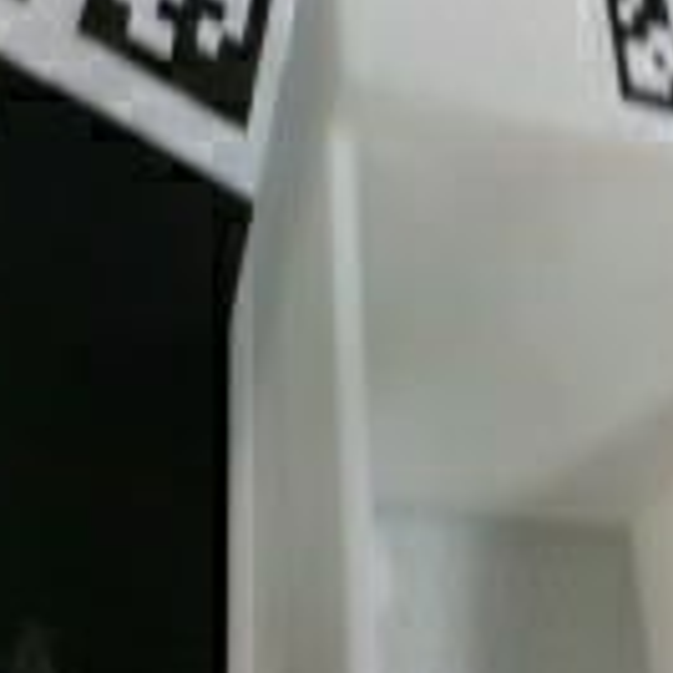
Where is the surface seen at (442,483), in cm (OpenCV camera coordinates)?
(2.6, 2.0, 19.5)

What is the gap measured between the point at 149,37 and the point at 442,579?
0.378 ft

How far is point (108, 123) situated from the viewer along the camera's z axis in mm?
212

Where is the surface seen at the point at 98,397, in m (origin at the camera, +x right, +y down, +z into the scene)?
(-0.057, 0.008, 0.191)

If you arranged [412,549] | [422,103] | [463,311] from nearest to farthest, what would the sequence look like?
[422,103] → [463,311] → [412,549]

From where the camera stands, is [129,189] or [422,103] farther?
[129,189]

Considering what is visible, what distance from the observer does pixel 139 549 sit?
184 mm

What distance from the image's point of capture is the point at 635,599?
21.5 centimetres

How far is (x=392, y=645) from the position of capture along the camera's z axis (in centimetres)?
19.3

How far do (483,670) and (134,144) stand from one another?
11.8cm

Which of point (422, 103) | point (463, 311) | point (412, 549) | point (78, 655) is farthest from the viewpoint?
point (412, 549)

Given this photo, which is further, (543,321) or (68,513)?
(68,513)

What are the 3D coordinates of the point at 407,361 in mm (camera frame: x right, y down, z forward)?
(14, 3, 158)

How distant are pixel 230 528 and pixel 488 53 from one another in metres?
0.10

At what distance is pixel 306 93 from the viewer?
132 mm

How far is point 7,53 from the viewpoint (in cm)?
20.8

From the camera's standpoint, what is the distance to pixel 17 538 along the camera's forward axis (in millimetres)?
178

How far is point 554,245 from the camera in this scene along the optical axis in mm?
138

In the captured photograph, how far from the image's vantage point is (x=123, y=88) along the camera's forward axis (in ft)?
0.71

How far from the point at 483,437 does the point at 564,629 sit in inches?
1.84

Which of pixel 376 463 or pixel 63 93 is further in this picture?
pixel 63 93

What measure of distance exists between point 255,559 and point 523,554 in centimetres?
7.9

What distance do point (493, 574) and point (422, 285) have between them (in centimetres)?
7.8
